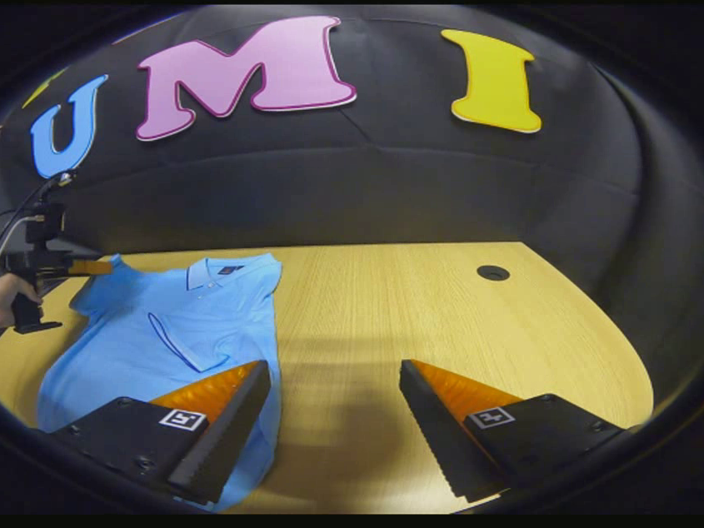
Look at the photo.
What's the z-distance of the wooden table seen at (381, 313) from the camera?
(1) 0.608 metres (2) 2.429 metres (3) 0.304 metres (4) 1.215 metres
(3) 0.304 metres
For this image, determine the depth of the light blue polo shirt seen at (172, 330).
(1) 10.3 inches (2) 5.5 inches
(1) 10.3 inches
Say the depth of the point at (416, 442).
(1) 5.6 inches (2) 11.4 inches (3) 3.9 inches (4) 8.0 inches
(1) 5.6 inches
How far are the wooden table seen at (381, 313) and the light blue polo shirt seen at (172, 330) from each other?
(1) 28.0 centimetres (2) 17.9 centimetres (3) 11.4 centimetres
(1) 28.0 centimetres
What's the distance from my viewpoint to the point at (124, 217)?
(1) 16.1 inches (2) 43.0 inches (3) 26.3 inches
(1) 16.1 inches
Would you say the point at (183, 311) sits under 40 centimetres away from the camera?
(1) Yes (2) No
(1) Yes
